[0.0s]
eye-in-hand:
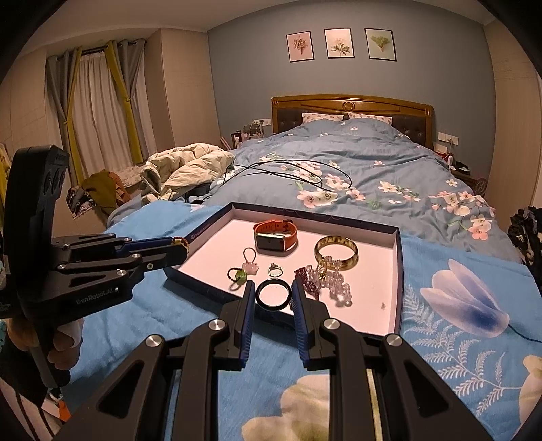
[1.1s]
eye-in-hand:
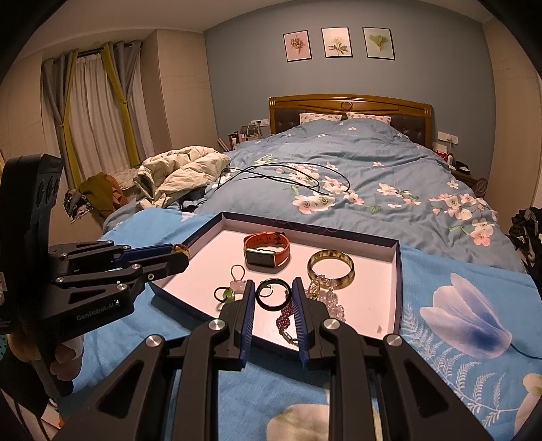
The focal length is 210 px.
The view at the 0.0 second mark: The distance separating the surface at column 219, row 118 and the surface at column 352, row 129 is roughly 6.6 feet.
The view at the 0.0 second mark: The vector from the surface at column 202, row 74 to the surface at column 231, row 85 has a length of 1.5 feet.
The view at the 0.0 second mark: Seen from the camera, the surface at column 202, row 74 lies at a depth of 6.9 feet.
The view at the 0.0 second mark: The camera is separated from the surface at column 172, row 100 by 6.2 feet.
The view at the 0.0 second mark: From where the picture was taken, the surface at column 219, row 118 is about 8.7 feet away.
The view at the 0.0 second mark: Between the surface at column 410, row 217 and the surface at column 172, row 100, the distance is 8.6 feet.
